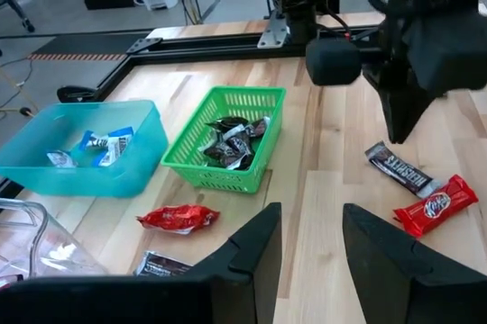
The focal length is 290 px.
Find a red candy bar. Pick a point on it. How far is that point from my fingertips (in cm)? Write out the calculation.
Where the fingertips would meet: at (313, 215), depth ≈ 11.0 cm
Red candy bar: at (423, 215), depth ≈ 29.0 cm
Forward = object depth − fingertip depth = 29.0 − 11.0 = 18.0 cm
Right of the fingertips ≈ 12.6 cm
Down from the fingertips ≈ 3.2 cm
Total distance = √(forward² + right² + down²) = √(18.0² + 12.6² + 3.2²) = 22.2 cm
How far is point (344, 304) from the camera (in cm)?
25.6
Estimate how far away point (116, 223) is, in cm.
35.0
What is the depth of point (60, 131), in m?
0.44
